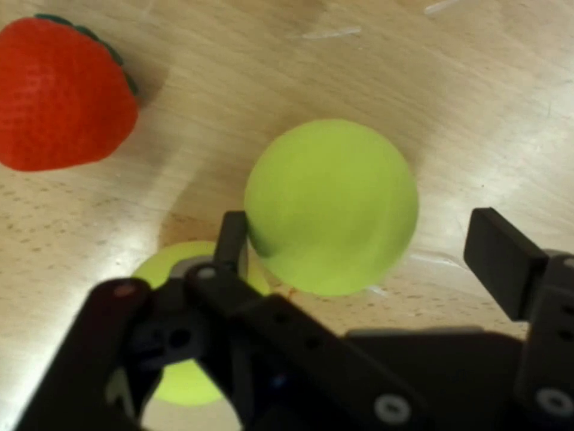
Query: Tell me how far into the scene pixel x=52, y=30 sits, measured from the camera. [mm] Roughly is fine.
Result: 131
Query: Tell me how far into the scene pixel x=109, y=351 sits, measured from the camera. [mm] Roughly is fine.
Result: 86
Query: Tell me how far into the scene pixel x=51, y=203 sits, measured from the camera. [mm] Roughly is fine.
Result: 181
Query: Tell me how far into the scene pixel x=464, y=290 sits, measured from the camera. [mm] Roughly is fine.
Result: 188
